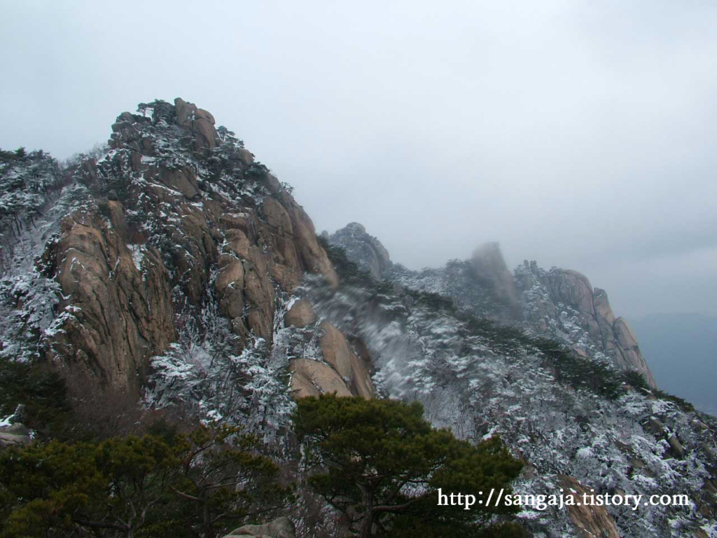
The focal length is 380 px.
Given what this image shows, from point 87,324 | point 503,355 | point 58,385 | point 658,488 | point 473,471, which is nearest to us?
point 473,471

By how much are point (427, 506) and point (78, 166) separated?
3438 centimetres

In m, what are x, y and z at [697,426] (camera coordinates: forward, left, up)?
(22.91, -20.61, -9.57)

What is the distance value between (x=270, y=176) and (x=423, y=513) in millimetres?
28932

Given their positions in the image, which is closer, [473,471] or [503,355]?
[473,471]

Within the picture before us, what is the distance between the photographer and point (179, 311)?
2181 centimetres

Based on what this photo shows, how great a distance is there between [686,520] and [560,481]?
6554 millimetres

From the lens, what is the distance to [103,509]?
7.25m

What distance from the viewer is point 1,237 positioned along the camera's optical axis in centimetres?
2161

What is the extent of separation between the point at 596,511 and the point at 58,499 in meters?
21.5

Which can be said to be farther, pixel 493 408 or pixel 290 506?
pixel 493 408

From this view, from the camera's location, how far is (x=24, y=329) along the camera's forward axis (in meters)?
16.6

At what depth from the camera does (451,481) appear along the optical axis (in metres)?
7.62

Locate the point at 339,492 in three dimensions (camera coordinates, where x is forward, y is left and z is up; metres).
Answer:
(9.48, 0.49, -5.64)

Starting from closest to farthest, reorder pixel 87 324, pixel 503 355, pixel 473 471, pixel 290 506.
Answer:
pixel 473 471, pixel 290 506, pixel 87 324, pixel 503 355

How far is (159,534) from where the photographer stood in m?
7.77

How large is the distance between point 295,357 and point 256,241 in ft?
32.9

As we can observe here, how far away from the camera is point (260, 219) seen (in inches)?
1159

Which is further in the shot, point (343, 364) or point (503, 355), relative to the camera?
point (503, 355)

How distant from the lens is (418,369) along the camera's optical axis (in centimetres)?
2662

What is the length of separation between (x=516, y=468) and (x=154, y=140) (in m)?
32.3

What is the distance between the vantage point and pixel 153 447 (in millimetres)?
7191

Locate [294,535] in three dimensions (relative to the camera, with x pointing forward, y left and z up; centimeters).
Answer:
(834, 142, -591)
